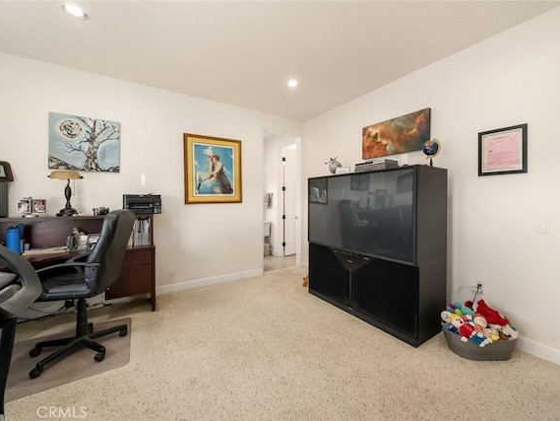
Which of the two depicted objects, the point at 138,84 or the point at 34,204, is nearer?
the point at 34,204

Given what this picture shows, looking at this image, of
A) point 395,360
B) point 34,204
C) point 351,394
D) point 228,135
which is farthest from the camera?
point 228,135

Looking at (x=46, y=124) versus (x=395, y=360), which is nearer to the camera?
(x=395, y=360)

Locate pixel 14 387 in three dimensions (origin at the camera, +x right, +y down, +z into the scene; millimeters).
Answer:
(-1697, 1134, 1694)

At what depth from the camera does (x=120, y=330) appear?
2.28 m

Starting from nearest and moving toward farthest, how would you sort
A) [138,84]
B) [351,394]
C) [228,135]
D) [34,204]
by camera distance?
[351,394], [34,204], [138,84], [228,135]

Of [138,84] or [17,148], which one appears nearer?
[17,148]

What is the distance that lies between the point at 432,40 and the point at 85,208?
3.82 m

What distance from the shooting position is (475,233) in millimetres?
2267

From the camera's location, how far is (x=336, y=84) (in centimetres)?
306

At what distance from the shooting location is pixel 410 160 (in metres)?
2.80

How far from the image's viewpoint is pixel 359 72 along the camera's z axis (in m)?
2.77

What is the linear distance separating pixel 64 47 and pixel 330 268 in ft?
11.2

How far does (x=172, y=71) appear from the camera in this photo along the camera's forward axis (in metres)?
2.83

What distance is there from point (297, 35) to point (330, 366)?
264cm

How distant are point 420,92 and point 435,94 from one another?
0.17m

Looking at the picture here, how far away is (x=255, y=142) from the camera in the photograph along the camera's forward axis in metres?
4.00

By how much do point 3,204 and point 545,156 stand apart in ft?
15.0

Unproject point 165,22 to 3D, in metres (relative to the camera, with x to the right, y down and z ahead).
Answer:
(-0.90, -1.48, 2.05)

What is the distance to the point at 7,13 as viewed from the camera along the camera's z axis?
1997 millimetres

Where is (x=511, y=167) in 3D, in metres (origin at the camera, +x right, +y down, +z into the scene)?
(1.88, -0.35, 2.03)

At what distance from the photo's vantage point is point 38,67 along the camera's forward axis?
2.66m

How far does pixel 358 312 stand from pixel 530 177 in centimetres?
185
